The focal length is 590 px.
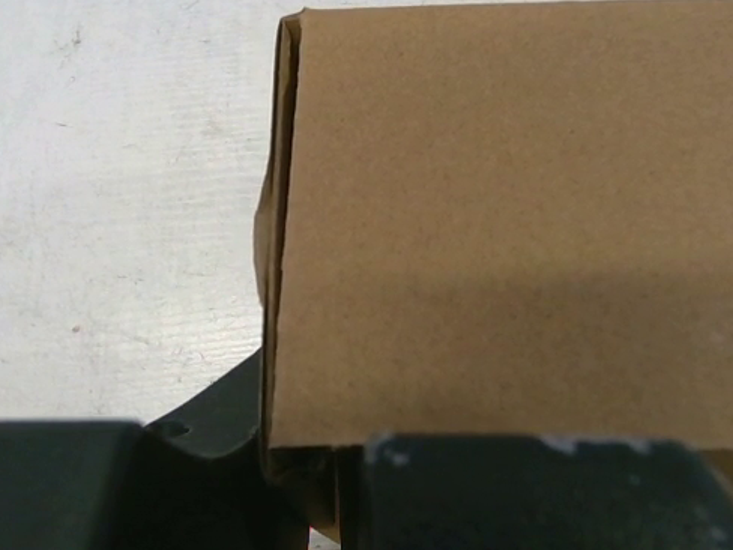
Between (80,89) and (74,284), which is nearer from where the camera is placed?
(74,284)

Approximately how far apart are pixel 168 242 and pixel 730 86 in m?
0.223

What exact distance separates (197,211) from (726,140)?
0.719 ft

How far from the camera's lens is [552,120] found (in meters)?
0.081

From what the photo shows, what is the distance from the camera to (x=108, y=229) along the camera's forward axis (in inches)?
10.22

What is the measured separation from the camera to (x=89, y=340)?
24.8 cm

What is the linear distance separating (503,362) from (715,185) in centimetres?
3.7

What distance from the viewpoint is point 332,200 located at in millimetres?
77

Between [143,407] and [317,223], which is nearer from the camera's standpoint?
[317,223]

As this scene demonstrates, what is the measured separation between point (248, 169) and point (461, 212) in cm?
20.3

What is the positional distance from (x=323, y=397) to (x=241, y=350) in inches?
7.24

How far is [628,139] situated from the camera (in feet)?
0.260

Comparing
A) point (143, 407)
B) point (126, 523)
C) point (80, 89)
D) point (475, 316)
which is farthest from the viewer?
point (80, 89)

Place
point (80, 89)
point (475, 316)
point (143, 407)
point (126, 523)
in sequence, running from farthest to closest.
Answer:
point (80, 89) → point (143, 407) → point (475, 316) → point (126, 523)

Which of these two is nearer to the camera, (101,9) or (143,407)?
(143,407)

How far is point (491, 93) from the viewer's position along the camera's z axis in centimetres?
8.3

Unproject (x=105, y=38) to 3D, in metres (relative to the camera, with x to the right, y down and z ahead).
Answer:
(-0.129, -0.117, 0.283)

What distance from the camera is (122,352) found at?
0.247 metres

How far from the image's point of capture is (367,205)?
0.077m

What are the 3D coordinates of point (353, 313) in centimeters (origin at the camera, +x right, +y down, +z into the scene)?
(-0.2, 0.5, 7.2)

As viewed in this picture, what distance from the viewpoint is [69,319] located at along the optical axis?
0.251m

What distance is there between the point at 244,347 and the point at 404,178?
0.595 ft

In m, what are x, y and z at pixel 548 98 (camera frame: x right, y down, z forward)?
(0.025, -0.025, 0.082)
